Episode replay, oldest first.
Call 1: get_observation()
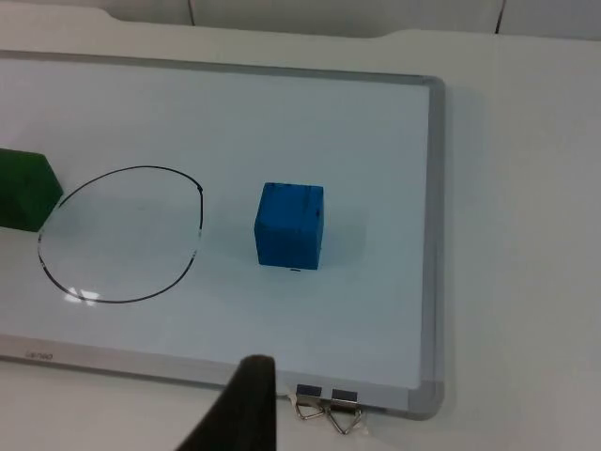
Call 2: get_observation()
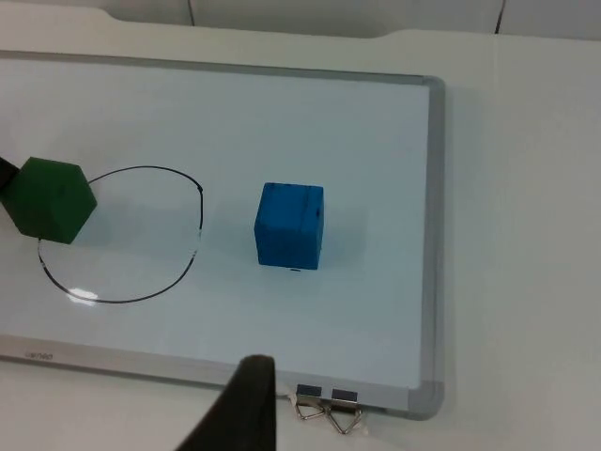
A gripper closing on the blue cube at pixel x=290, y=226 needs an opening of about 5.3 cm.
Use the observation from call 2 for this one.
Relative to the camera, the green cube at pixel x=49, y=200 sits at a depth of 45.9 cm.
